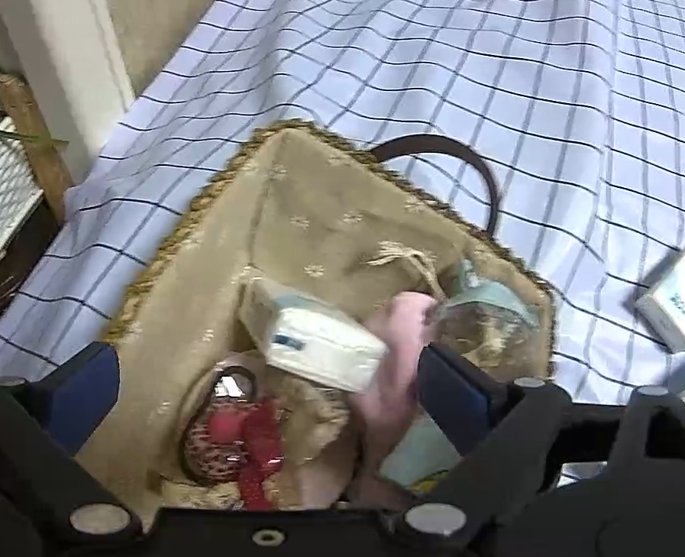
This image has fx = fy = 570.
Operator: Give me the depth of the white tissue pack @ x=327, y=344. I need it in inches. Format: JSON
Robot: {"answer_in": 9.6}
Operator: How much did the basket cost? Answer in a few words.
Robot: Can't tell from the photo.
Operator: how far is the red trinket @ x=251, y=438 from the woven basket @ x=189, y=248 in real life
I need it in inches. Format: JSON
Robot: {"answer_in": 3.2}
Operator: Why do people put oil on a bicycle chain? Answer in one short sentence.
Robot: Oil reduces friction and wear and helps keep the chain from rusting.
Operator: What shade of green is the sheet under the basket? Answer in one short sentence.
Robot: The sheet isn't green; it is white or pale with dark checked lines.
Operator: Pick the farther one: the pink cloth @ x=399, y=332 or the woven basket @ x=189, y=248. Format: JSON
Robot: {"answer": "pink cloth"}
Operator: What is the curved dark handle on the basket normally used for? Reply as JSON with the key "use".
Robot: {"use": "lifting and carrying the basket"}
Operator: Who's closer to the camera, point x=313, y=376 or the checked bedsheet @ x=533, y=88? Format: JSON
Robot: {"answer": "point x=313, y=376"}
